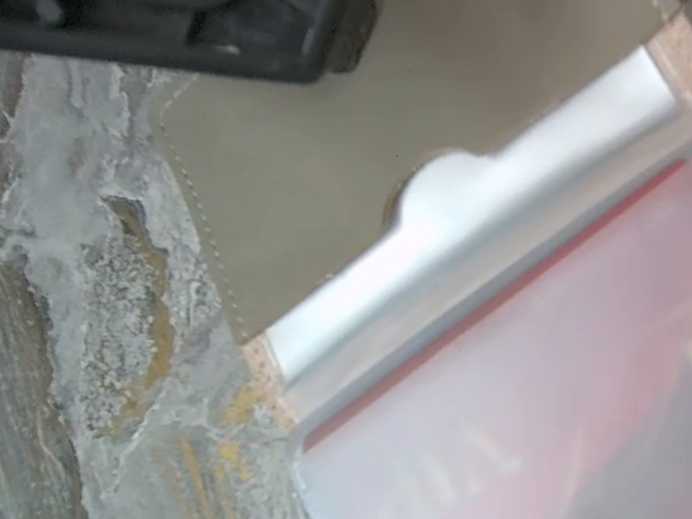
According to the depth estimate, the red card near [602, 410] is 3.8 in from the camera.
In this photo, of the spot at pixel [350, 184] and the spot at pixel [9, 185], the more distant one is the spot at pixel [9, 185].
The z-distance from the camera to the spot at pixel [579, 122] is 4.3 in.
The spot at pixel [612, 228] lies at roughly 3.9 in from the camera.
